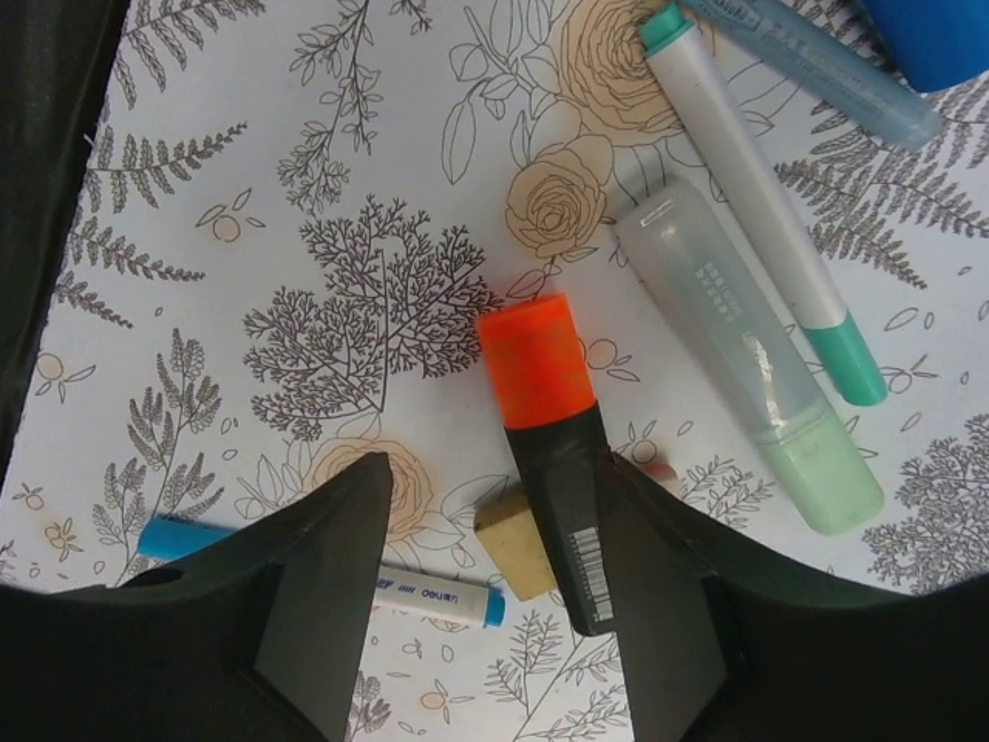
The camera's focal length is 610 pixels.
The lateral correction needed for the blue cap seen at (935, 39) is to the right.
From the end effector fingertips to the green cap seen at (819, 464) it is 0.098 m.
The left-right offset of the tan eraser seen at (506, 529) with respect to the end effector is 0.005 m right.
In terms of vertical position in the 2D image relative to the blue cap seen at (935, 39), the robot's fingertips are further down.
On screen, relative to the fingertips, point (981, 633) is lower.
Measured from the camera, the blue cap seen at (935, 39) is 0.129 m away.
